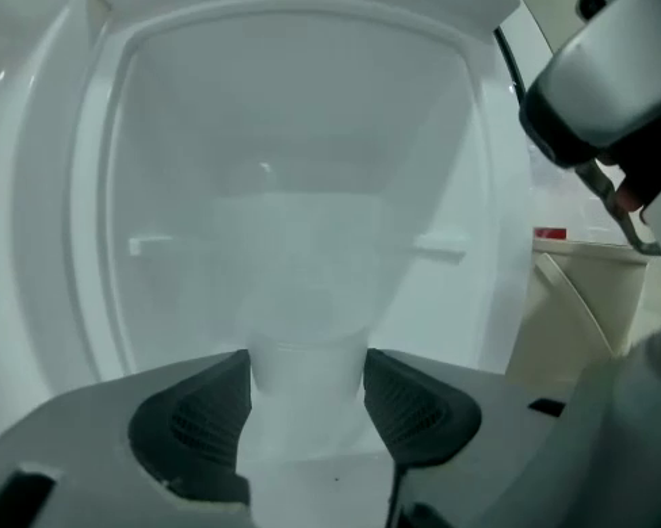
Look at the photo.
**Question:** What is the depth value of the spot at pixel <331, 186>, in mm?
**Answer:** The depth is 240 mm.

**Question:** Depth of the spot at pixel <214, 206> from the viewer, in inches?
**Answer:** It's 8 in away.

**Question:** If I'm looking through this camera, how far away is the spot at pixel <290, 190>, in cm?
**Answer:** The camera is 23 cm from the spot at pixel <290, 190>.

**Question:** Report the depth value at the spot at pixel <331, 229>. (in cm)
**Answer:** About 25 cm.

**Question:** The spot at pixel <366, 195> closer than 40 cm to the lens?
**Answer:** Yes.

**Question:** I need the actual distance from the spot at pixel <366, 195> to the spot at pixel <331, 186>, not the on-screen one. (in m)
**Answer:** Around 0.05 m.

